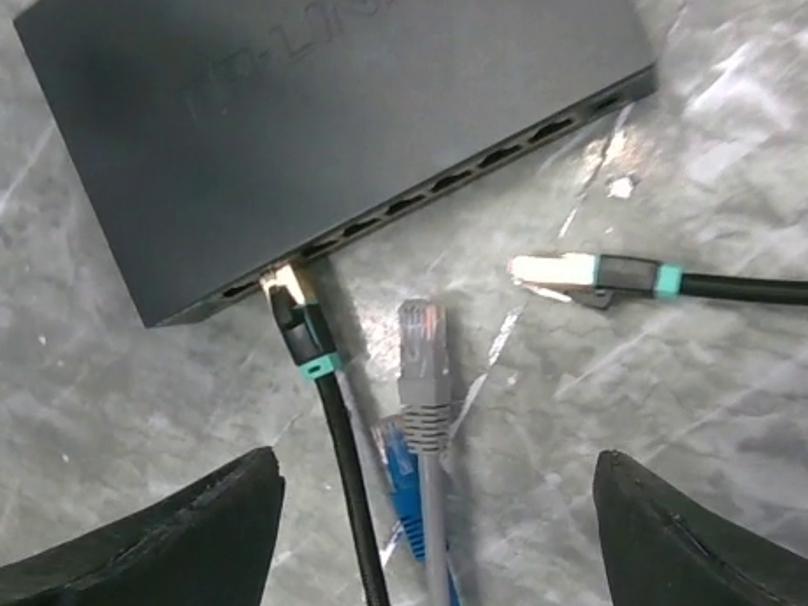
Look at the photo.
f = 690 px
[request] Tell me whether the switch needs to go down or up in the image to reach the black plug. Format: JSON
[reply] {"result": "down"}
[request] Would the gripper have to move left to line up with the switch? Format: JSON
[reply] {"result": true}
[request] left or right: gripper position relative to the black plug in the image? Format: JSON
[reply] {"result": "right"}
